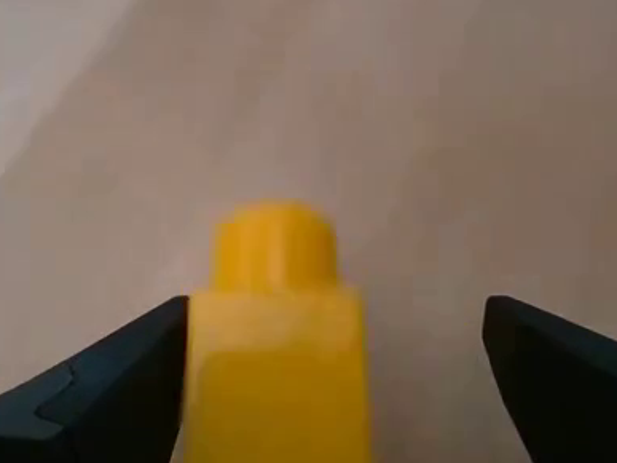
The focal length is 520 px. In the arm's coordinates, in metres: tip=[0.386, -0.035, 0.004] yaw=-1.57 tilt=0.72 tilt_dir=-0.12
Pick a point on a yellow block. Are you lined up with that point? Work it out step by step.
Yellow block: pixel (273, 364)
Going straight down, the gripper lands at: (337, 325)
Error right in the image ~ -0.015 m
Error up in the image ~ -0.010 m
Image right, in the arm's axes = (cos(yaw), sin(yaw)) = (cos(-1.57), sin(-1.57)) = (0.001, -1.000)
Image up, in the arm's axes = (-sin(yaw), cos(yaw)) = (1.000, 0.001)
Move = error right * image right + error up * image up = -0.015 * (0.001, -1.000) + (-0.010) * (1.000, 0.001) = (-0.010, 0.015) m
Target = tip + move = (0.386, -0.035) + (-0.010, 0.015) = (0.376, -0.020) m
Distance to move = sqrt((-0.010)**2 + 0.015**2) = 0.018 m
Lined up (within 0.02 m)? 0.018 < 0.02, so yes
